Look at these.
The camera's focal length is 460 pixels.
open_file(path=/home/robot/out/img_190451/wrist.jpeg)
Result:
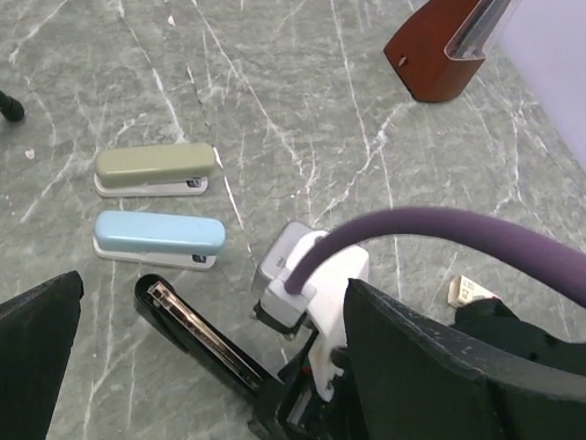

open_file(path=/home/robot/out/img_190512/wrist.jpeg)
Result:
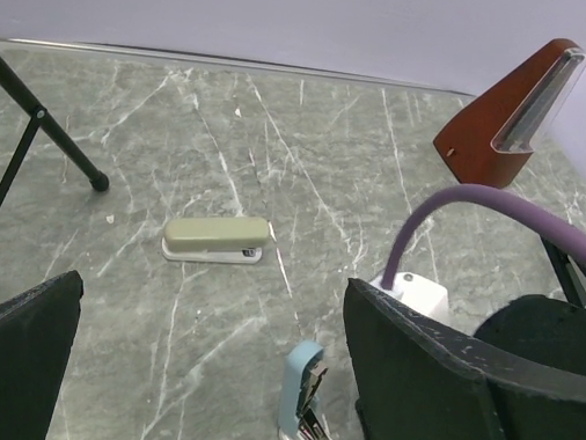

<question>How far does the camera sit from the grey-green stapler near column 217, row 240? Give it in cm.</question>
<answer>44.2</answer>
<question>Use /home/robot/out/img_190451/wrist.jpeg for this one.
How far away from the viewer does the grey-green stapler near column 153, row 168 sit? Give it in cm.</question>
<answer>38.7</answer>
